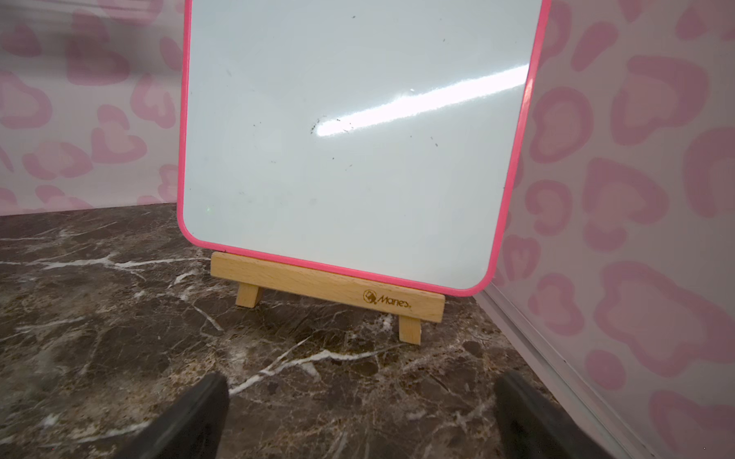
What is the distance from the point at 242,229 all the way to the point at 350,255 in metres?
0.10

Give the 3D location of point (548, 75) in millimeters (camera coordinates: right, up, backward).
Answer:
(194, 154, -306)

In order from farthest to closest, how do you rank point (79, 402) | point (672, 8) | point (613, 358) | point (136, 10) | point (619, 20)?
point (136, 10), point (613, 358), point (619, 20), point (672, 8), point (79, 402)

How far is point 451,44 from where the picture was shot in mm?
206

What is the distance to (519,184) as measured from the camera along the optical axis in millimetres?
348

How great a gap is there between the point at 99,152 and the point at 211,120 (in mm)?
289

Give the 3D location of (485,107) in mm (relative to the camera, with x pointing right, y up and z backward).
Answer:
(87, 84, -208)

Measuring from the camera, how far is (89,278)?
26.8cm

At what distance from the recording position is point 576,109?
284mm

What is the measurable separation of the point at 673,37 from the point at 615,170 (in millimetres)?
95

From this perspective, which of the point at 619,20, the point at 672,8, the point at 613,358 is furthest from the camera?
the point at 613,358

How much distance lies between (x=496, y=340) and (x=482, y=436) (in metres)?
0.09

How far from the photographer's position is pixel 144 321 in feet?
0.77

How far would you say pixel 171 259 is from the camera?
11.91 inches

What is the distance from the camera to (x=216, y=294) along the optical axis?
0.27 metres

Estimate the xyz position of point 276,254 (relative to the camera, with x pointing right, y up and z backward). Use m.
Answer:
(-0.080, -0.021, -0.238)

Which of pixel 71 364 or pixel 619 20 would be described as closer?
pixel 71 364

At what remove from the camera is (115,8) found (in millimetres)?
320

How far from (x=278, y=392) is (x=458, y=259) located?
166 millimetres

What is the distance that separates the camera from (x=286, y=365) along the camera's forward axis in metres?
0.22

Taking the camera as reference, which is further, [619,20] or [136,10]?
[136,10]

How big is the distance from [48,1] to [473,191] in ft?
1.65

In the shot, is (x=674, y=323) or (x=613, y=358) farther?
(x=613, y=358)
